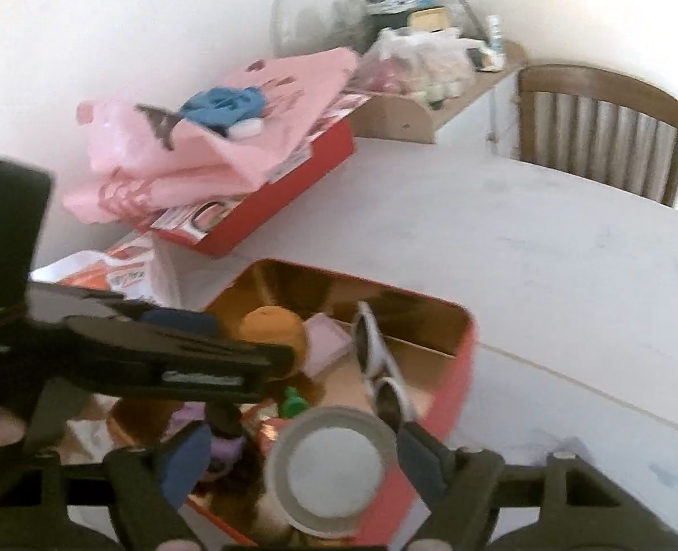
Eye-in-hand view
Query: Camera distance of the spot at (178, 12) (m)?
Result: I'd say 0.528 m.
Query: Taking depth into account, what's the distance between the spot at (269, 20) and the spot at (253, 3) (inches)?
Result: I'd say 1.8 in.
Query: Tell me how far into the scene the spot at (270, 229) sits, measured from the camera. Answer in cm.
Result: Roughly 48.8 cm from the viewpoint.
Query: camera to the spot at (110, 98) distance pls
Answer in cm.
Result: Depth: 49.2 cm.
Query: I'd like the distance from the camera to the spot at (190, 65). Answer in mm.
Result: 573 mm from the camera.
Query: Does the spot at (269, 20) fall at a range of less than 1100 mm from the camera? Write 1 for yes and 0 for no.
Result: 1
